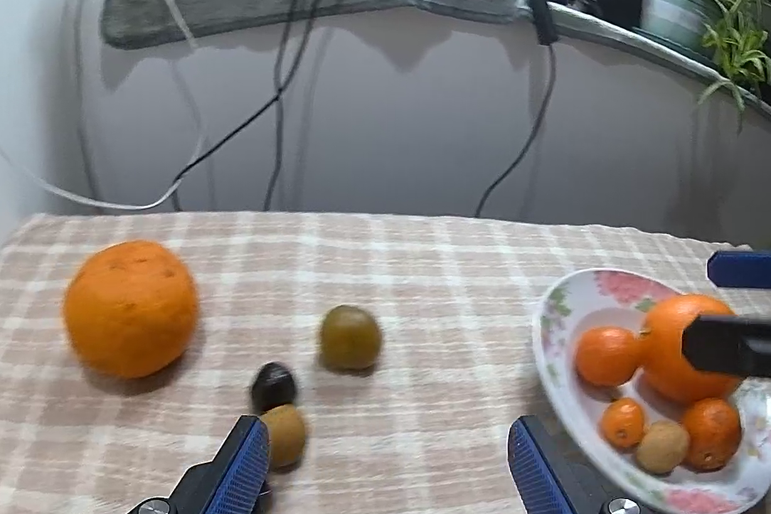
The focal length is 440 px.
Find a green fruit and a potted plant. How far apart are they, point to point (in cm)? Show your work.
Green fruit: at (350, 337), depth ≈ 20.8 cm
Potted plant: at (683, 6), depth ≈ 39.2 cm
Gap across the image ≈ 60.7 cm
Depth gap = 39.2 - 20.8 = 18.4 cm
Total distance = √(gap across the image² + depth gap²) = √(60.7² + 18.4²) = 63.4 cm
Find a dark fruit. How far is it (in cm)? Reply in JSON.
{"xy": [275, 384], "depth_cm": 18.8}
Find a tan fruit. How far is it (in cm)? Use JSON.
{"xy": [284, 434], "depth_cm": 17.0}
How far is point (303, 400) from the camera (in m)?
0.205
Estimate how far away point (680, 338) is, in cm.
19.4
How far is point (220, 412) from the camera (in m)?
0.192
